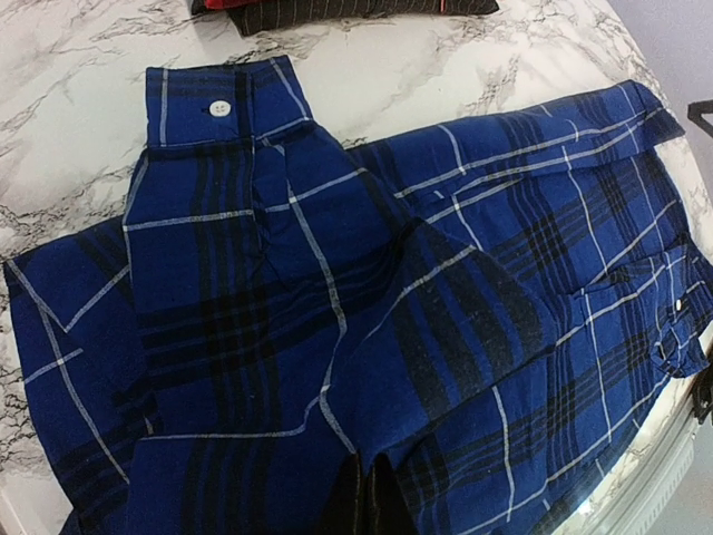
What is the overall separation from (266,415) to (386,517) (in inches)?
4.95

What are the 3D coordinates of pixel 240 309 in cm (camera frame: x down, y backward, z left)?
(1.7, -18.1, 6.2)

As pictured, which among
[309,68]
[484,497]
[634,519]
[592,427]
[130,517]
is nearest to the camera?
[130,517]

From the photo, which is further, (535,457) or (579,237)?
(579,237)

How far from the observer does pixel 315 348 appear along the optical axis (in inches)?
7.38

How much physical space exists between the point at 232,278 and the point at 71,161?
0.129m

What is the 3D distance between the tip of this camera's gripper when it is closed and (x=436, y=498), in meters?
0.134

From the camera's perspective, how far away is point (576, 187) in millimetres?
285

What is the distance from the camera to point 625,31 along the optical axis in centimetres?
41.7

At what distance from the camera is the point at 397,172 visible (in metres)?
0.218

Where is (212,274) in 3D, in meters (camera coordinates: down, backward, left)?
(0.000, -0.176, 0.075)

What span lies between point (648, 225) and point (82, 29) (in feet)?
1.766

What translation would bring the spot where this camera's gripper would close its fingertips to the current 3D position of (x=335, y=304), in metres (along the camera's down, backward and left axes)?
(-0.038, -0.100, 0.015)

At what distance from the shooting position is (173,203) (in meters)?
0.173

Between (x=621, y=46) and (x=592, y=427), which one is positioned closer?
(x=592, y=427)

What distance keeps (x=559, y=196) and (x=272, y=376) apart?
254 millimetres

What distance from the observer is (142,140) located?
0.187 m

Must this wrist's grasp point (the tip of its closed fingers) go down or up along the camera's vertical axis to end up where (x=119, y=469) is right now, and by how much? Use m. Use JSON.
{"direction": "down", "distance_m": 0.047}

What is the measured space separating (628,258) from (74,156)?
44.9 centimetres

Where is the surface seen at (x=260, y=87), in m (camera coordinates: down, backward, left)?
(-0.115, -0.206, 0.064)

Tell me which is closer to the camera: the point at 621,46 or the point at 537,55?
the point at 537,55

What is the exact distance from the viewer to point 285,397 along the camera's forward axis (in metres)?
0.179

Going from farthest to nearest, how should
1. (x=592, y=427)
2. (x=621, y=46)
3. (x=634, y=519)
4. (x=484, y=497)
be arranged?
(x=621, y=46), (x=634, y=519), (x=592, y=427), (x=484, y=497)

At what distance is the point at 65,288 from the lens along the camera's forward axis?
0.149 meters

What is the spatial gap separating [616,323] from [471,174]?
190 millimetres

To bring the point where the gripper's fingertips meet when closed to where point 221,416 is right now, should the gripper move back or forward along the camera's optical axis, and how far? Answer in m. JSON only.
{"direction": "forward", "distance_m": 0.077}

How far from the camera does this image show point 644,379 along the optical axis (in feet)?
0.930
